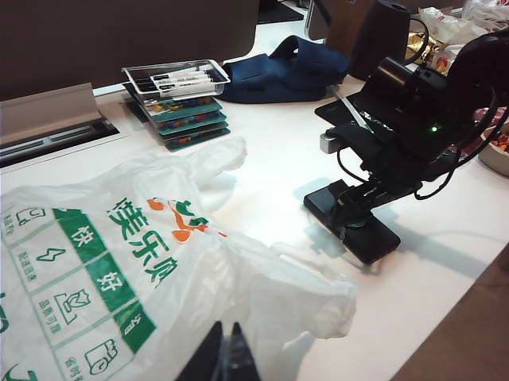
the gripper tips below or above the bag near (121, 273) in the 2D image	below
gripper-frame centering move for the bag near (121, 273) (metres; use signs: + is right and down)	[-0.104, 0.119]
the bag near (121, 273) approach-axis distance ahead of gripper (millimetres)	156
